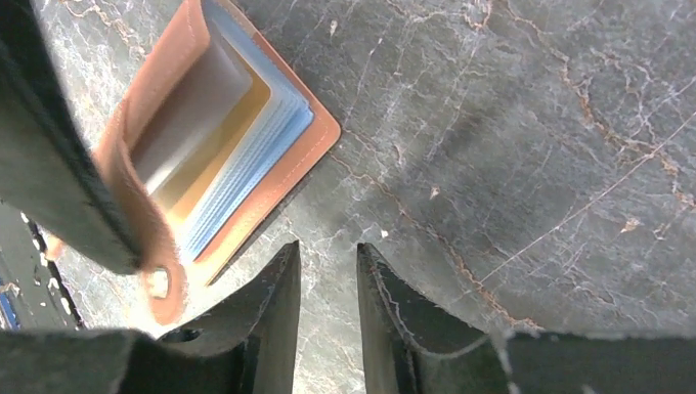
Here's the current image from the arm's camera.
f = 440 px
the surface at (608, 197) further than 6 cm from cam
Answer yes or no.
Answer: Yes.
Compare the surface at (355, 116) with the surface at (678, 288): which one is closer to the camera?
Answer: The surface at (678, 288).
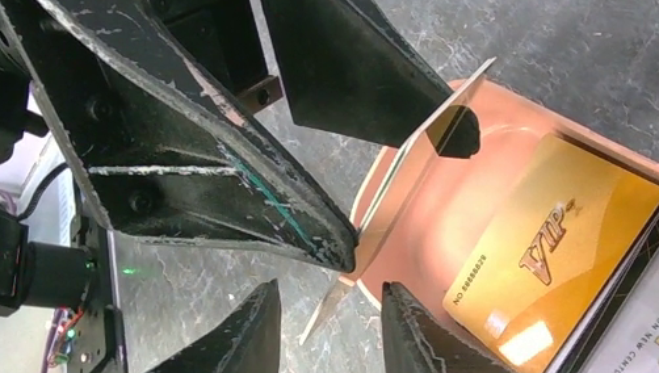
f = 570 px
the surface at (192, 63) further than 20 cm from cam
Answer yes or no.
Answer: No.
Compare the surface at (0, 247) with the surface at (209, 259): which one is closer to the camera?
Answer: The surface at (209, 259).
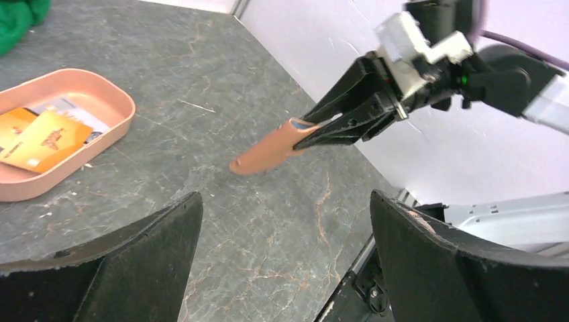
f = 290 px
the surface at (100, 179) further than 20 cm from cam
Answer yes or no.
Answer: Yes.
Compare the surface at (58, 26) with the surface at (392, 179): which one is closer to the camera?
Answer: The surface at (58, 26).
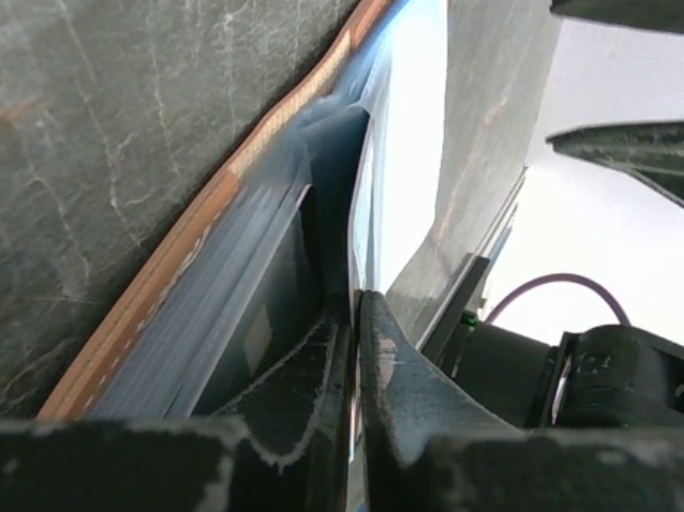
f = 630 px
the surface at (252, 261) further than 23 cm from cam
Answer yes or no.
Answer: No.
